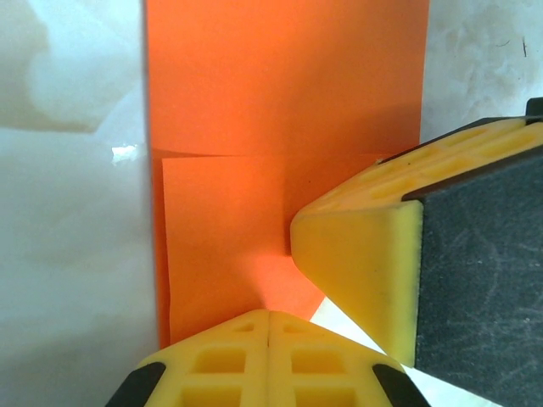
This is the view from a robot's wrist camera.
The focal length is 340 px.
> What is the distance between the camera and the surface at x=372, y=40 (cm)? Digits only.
10.3
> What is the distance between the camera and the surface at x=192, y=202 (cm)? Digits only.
7.7
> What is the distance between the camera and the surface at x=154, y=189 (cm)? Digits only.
7.2
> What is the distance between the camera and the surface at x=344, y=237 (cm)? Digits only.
7.2
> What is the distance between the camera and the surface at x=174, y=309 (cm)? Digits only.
7.8
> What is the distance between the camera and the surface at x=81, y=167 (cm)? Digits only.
6.3
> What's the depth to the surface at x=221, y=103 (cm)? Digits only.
7.8
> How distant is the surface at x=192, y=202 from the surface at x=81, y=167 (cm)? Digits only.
2.4
